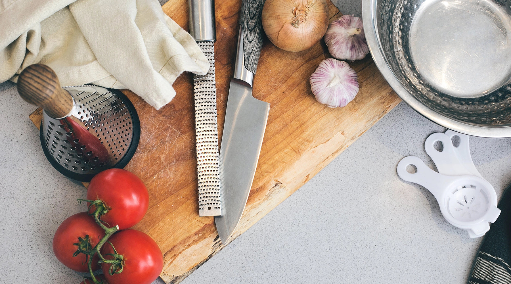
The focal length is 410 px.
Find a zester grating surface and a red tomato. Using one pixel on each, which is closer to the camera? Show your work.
Zester grating surface: at (207, 136), depth ≈ 49.2 cm
Red tomato: at (119, 197), depth ≈ 43.1 cm
Depths: 43.1 < 49.2
Closer to the camera: red tomato
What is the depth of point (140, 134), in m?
0.502
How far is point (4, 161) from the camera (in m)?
0.522
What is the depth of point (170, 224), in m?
0.491
